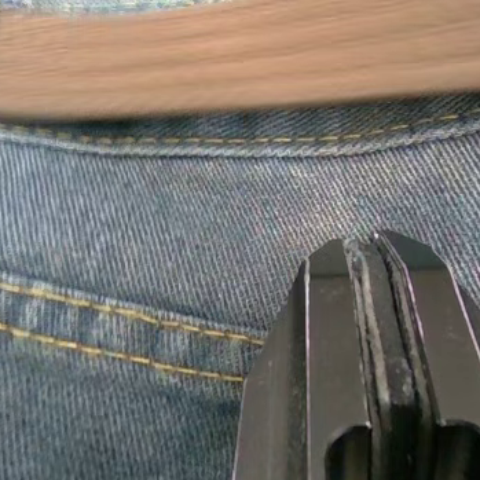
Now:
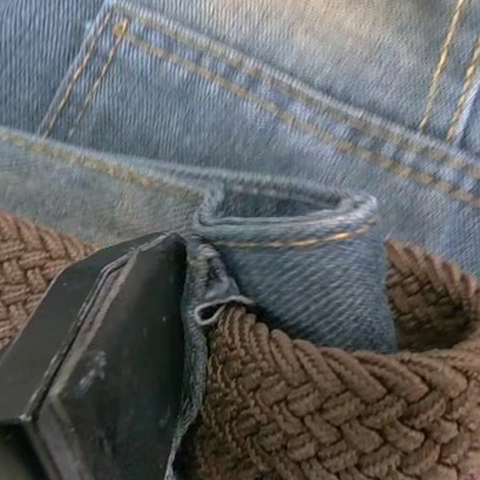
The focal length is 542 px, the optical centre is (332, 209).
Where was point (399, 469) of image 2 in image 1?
out of view
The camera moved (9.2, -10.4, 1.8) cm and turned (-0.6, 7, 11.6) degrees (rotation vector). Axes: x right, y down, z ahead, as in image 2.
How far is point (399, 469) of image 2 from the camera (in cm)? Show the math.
In image 1: out of view, so can't triangulate
Depth ≈ 7.2 cm
